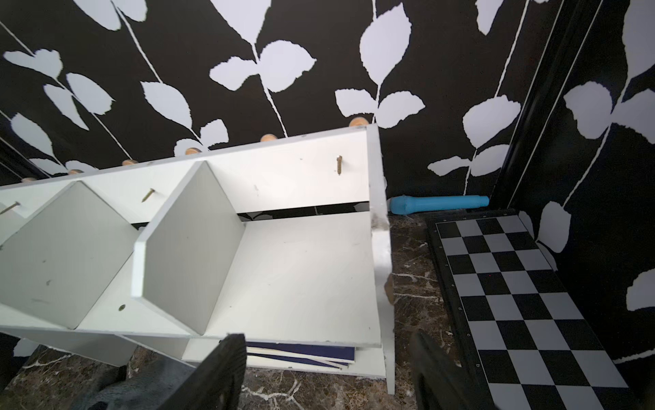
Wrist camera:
Report the checkered board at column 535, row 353's offset above or below the gripper's aim line in the gripper's frame.
[A] 232 millimeters up
[B] 232 millimeters down
B
With 70 millimeters more along my pointing direction, would I still be short of the checkered board?
[A] No
[B] Yes
B
which way to nudge the arm for the checkered board, left or right
[A] right
[B] left
A
